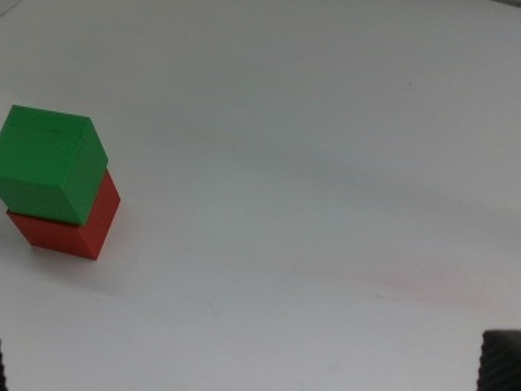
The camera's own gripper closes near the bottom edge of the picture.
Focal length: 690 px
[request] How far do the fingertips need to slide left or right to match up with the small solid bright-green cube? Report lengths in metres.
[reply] 0.110 m to the left
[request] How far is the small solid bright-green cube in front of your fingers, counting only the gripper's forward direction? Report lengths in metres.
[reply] 0.285 m
